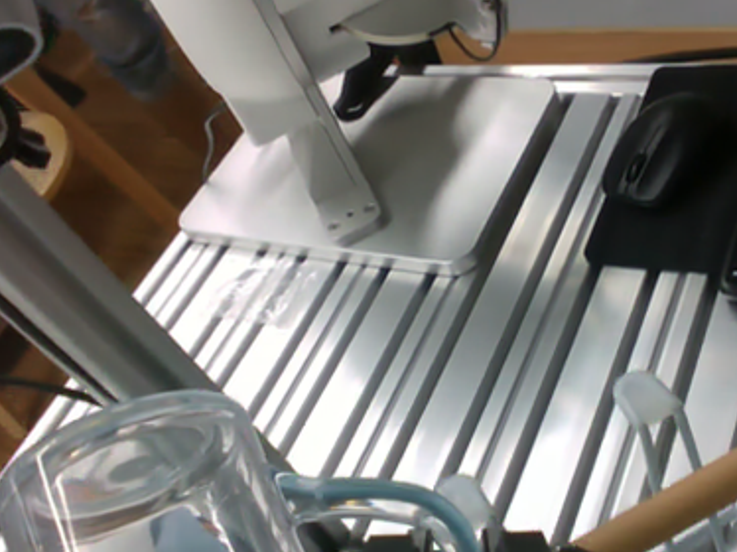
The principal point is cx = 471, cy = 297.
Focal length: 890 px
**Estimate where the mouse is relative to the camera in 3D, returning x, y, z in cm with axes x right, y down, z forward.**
13.1, -9.7, 60.4

